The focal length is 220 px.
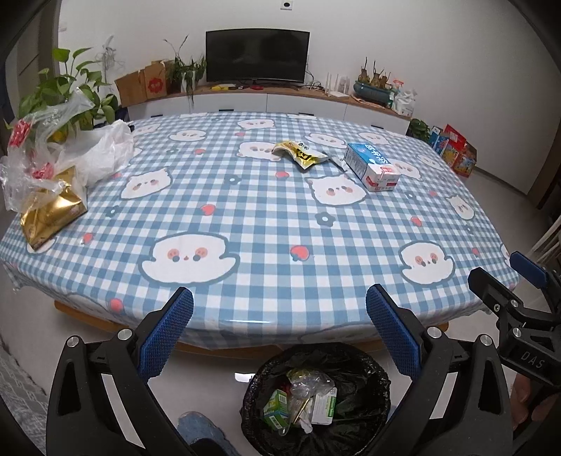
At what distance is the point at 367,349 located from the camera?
1.478 ft

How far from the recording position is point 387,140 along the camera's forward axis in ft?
1.826

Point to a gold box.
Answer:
(53, 213)

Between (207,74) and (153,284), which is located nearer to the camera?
(153,284)

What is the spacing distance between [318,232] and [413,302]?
0.159 meters

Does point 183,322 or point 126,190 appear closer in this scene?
point 183,322

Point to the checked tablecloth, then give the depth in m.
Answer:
(267, 224), 0.289 m

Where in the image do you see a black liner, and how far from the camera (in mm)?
[357,371], 351 mm

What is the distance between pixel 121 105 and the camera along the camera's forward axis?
1.147 metres

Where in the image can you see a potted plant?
(66,94)

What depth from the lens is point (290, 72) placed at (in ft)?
4.120

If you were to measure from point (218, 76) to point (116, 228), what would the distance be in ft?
4.957

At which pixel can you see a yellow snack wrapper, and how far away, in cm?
[302,153], 38.8 cm

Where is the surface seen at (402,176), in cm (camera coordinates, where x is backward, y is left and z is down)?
(-41.7, -27.9, -12.0)

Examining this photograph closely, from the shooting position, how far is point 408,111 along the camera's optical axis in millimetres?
1281

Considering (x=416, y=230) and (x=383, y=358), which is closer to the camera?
(x=416, y=230)

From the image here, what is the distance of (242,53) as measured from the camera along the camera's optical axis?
1.123 m

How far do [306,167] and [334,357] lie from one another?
0.388 metres

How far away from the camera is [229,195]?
1.055 ft

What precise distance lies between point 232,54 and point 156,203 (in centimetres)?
145.9

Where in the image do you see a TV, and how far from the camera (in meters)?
[258, 55], 1.146 meters

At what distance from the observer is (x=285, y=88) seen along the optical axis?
4.342 feet

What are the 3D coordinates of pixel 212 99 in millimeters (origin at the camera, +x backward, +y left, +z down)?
(-1264, 466, -923)
